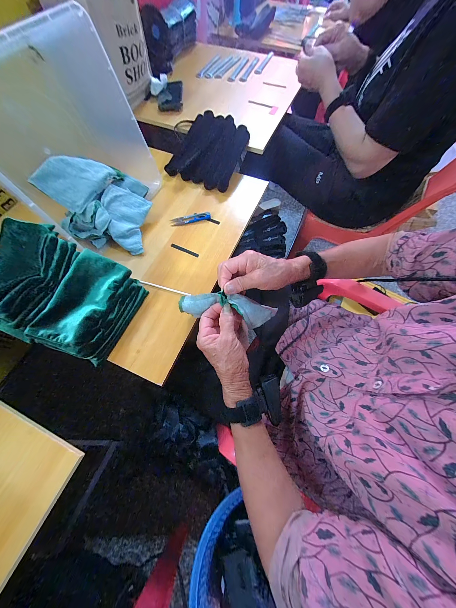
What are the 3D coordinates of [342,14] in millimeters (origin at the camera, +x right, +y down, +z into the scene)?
(597, -1513, 1090)

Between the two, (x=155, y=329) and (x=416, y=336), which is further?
(x=155, y=329)

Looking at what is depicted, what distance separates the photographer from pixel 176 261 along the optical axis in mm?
482

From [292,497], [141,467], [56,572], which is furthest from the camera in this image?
[141,467]

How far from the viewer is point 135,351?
397mm

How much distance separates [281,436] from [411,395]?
25.4cm

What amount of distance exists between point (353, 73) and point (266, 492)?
3.311 ft

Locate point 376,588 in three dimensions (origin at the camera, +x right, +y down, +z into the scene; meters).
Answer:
(0.116, 0.222, 0.157)

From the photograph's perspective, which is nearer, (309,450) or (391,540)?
(391,540)

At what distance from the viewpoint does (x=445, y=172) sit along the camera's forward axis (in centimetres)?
65.0

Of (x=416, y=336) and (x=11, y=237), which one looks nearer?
(x=416, y=336)

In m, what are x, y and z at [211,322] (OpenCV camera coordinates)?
(-0.027, 0.031, 0.332)

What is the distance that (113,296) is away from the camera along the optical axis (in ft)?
1.259

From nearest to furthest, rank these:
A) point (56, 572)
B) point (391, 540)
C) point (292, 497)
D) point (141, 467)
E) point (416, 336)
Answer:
point (391, 540) → point (416, 336) → point (292, 497) → point (56, 572) → point (141, 467)

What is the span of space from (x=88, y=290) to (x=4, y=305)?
11.3 centimetres

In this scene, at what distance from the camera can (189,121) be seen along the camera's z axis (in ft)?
2.048

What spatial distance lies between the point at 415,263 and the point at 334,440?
0.288 m

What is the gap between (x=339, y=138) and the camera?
522 mm

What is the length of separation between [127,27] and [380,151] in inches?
27.13

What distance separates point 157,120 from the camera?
636mm

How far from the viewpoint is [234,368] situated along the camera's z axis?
0.978 feet

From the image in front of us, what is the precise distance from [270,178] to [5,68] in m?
0.703

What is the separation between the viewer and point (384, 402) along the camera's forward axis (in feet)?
0.797
